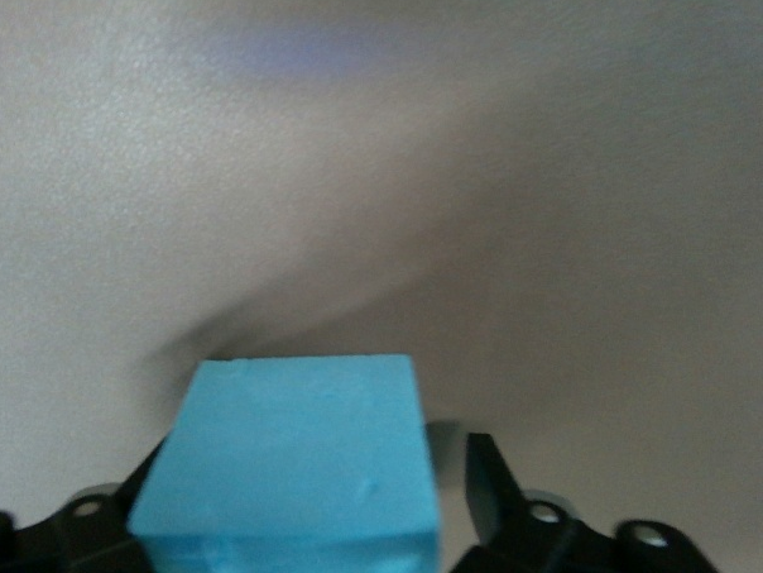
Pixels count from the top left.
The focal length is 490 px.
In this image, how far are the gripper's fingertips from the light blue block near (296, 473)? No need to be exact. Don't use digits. Sixty-two millimetres
